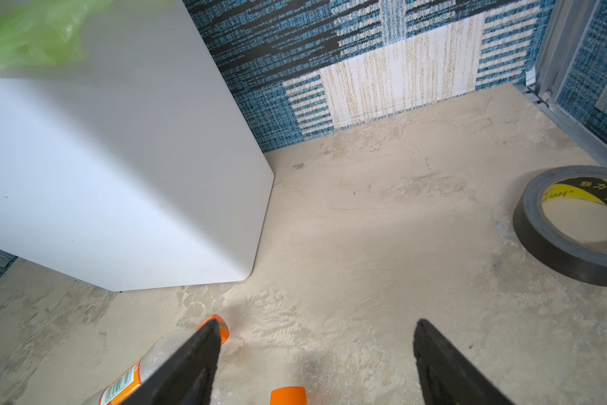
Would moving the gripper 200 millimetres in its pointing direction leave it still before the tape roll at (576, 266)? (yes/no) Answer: no
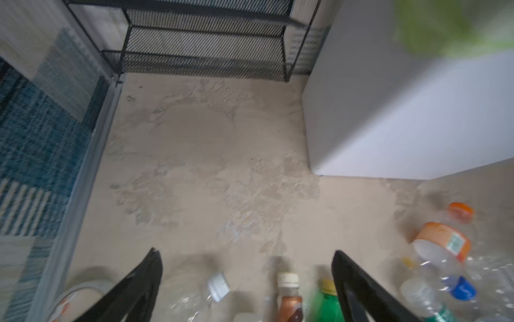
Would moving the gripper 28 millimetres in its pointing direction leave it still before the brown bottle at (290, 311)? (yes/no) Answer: yes
